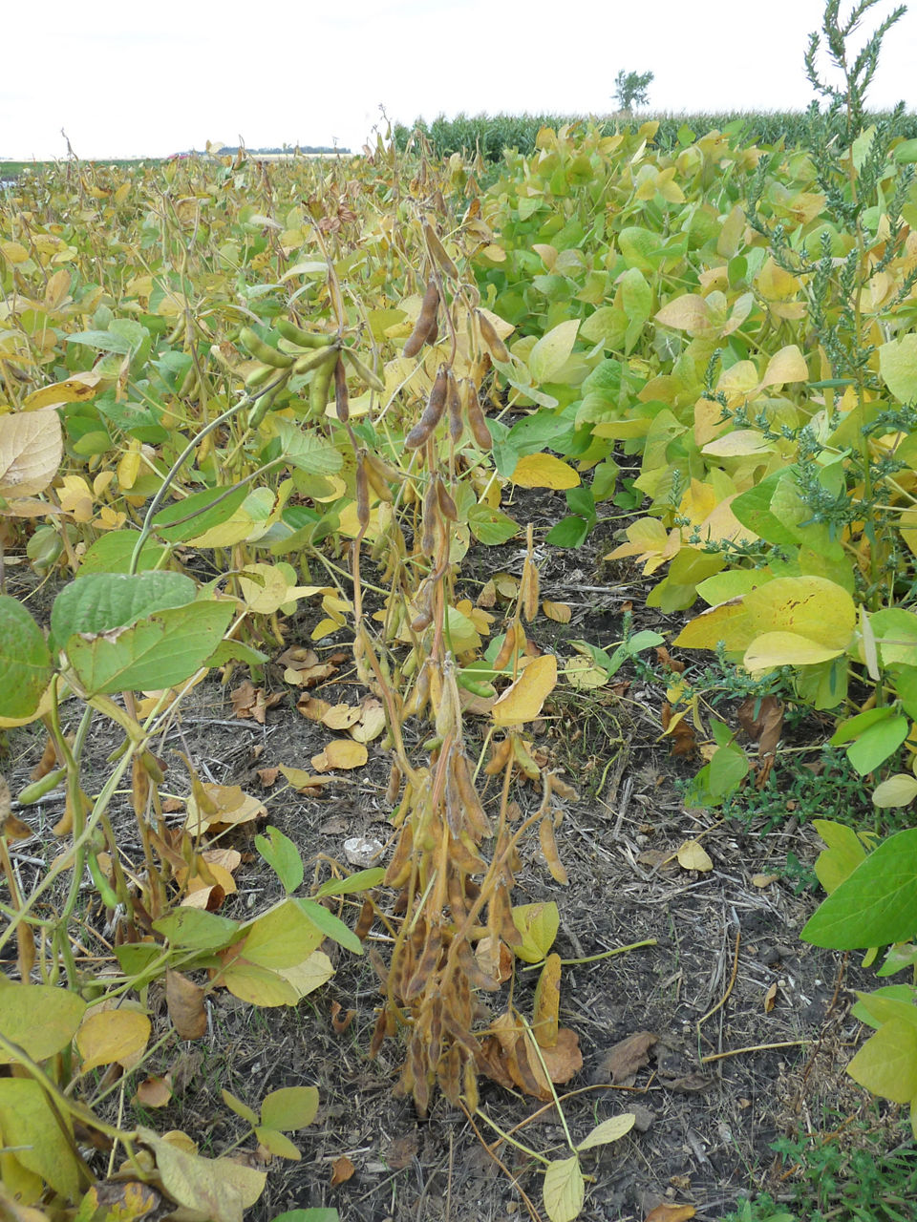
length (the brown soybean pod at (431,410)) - 0.045 metres
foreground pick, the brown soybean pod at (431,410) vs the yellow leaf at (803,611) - the brown soybean pod
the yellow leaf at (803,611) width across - 0.059 metres
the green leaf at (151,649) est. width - 0.055 metres
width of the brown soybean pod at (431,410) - 0.010 metres
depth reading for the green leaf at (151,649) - 0.544 metres
